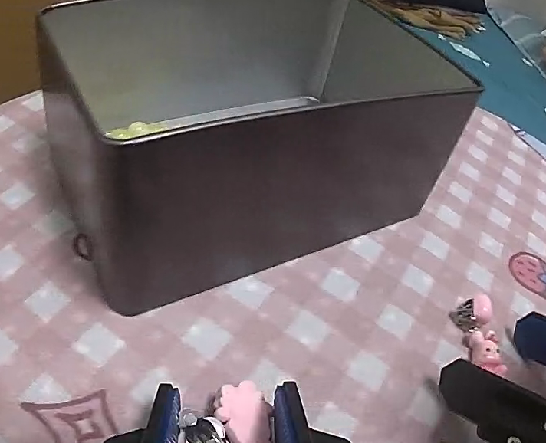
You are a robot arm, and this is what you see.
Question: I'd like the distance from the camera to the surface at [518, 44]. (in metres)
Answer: The distance between the lens and the surface at [518, 44] is 1.43 m.

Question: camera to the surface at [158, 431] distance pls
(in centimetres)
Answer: The surface at [158, 431] sits 9 cm from the camera.

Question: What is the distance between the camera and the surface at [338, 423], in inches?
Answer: Looking through the camera, the surface at [338, 423] is about 5 in away.

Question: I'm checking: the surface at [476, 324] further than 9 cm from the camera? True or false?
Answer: True.

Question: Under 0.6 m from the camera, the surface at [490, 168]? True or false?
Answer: True.

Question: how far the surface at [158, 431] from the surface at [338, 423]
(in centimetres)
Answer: The straight-line distance between the surface at [158, 431] and the surface at [338, 423] is 6 cm.

